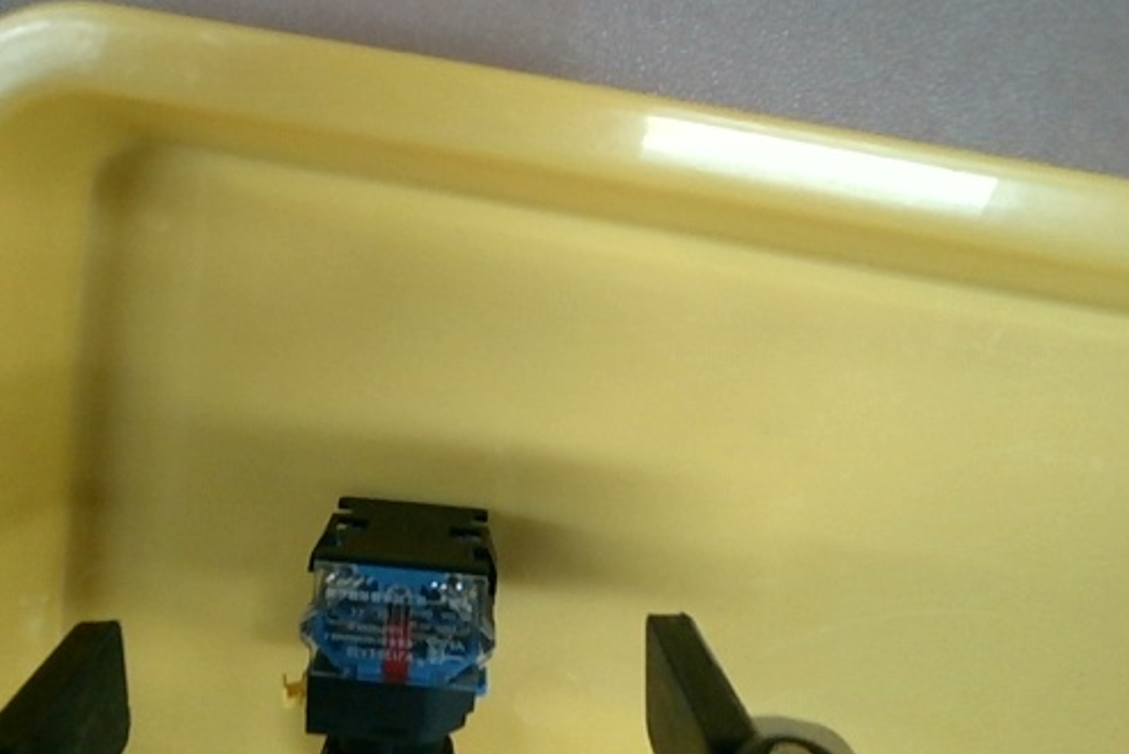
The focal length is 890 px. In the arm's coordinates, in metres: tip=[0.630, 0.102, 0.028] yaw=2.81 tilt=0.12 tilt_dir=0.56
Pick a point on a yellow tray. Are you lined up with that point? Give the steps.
Yellow tray: pixel (823, 390)
Going straight down, the gripper lands at: (387, 632)
Offset right in the picture ≈ 0.086 m
Offset up in the picture ≈ 0.038 m
Picture right, in the arm's axes = (cos(yaw), sin(yaw)) = (cos(2.81), sin(2.81)) = (-0.946, 0.326)
Picture up, in the arm's axes = (-sin(yaw), cos(yaw)) = (-0.326, -0.946)
Move = offset right * picture right + offset up * picture up = 0.086 * (-0.946, 0.326) + 0.038 * (-0.326, -0.946) = (-0.094, -0.008) m
New position = tip + move = (0.630, 0.102) + (-0.094, -0.008) = (0.536, 0.094) m
Distance to move = sqrt((-0.094)^2 + (-0.008)^2) = 0.094 m
Lined up (within 0.02 m)? 0.094 >= 0.02, so no
